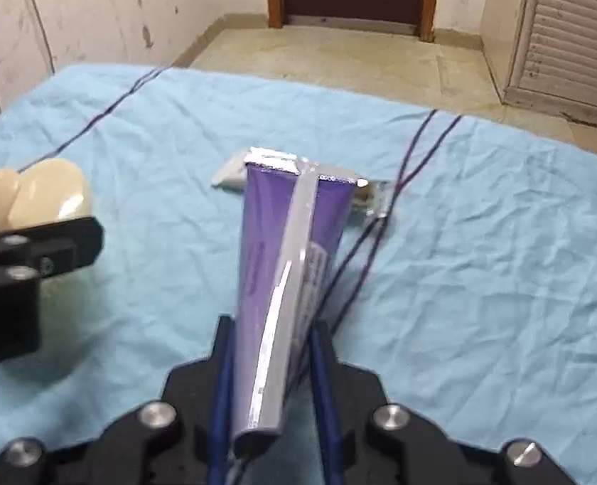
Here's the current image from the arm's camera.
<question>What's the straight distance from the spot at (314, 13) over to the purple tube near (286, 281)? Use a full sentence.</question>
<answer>A string stretched from the spot at (314, 13) to the purple tube near (286, 281) would measure 245.3 centimetres.</answer>
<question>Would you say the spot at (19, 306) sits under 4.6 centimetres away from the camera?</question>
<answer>no</answer>
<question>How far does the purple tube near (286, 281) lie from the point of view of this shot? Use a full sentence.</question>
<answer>The purple tube near (286, 281) appears at a camera distance of 11.7 centimetres.</answer>
